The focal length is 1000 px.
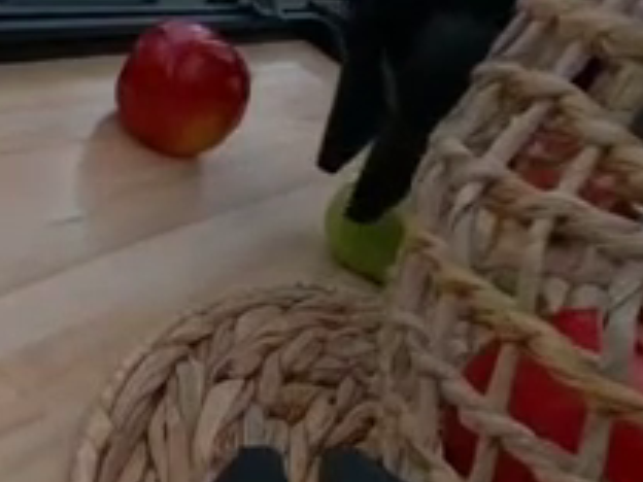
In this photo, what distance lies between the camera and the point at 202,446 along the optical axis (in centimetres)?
31.3

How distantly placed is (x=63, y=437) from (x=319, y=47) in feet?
1.813

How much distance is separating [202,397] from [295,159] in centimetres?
26.6

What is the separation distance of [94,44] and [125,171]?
0.439ft

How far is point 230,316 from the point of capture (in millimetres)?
388

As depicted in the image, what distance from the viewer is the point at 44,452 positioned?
0.943ft

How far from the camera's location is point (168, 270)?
40.9 centimetres

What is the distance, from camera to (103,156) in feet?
1.525

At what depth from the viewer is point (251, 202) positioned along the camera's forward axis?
50.5cm

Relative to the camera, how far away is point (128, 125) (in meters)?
0.493

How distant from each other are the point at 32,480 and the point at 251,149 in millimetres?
314

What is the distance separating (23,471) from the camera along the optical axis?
0.905ft

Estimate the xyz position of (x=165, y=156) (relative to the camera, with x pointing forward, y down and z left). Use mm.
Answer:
(498, -42, 79)

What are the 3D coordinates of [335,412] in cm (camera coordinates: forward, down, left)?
(36.6, 6.3, -0.4)

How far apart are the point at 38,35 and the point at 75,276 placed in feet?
0.666

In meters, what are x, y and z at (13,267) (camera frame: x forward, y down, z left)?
(0.355, 0.010, 0.112)

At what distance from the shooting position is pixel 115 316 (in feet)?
1.187
